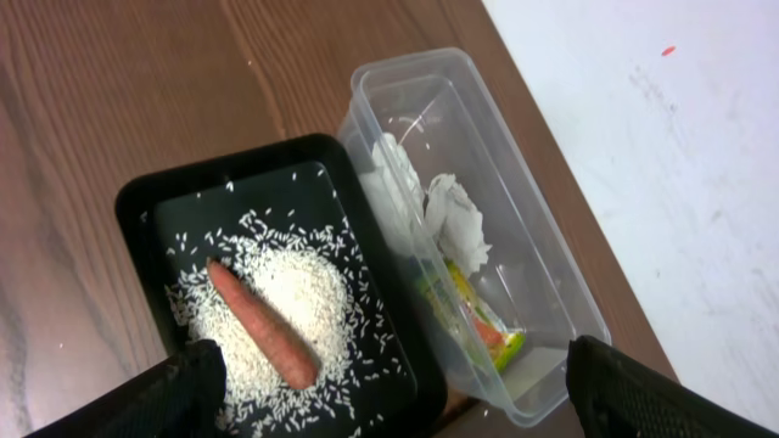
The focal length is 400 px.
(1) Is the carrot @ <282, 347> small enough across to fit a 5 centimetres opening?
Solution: yep
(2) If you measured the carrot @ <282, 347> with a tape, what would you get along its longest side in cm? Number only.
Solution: 12.8
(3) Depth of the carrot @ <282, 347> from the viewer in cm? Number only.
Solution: 31.3
